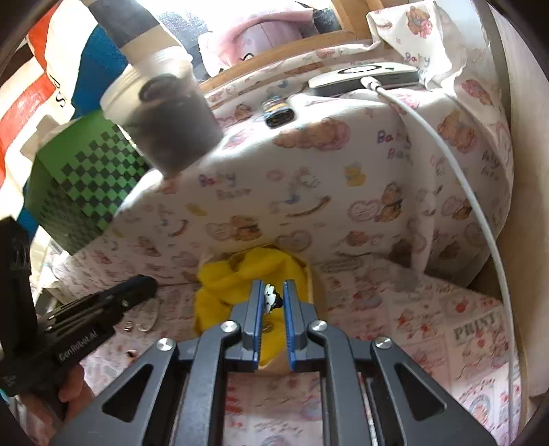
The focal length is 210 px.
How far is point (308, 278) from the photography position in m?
0.157

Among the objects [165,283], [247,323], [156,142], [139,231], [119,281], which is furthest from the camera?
[119,281]

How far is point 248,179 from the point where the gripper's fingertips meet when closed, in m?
0.077

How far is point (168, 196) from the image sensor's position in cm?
16.5

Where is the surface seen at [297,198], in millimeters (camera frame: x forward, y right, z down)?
(152, 18, -24)

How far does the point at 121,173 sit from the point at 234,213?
0.182 meters

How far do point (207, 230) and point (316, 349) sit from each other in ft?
0.514

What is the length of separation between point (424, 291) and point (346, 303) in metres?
0.080

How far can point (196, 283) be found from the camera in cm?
27.1

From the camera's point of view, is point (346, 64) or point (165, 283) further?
point (165, 283)

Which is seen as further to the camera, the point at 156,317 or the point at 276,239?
the point at 156,317

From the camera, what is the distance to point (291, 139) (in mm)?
124

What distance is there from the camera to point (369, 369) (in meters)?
0.061

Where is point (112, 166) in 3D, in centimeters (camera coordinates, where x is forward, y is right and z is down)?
(20.1, -20.5, -8.3)

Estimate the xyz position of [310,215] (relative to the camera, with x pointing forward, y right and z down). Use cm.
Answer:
(16.7, 3.0, -1.2)

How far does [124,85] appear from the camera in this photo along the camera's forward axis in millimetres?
101

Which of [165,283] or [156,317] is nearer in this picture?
[156,317]

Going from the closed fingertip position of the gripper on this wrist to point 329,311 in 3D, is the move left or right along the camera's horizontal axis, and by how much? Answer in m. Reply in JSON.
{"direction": "right", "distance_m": 0.050}

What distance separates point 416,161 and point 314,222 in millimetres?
96

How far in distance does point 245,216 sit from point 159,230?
0.332 feet

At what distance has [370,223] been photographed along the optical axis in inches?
6.63

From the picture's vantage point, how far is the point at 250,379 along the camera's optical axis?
15.4 cm

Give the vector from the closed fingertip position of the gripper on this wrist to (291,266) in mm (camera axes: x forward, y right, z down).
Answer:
(50, 14, -6)

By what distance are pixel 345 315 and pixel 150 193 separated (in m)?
0.210

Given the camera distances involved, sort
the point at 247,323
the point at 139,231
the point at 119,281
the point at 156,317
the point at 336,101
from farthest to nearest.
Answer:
1. the point at 119,281
2. the point at 156,317
3. the point at 139,231
4. the point at 336,101
5. the point at 247,323

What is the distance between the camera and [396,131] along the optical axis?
0.363ft

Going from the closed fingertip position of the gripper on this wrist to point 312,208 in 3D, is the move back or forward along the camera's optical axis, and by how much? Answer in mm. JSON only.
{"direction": "forward", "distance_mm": 29}
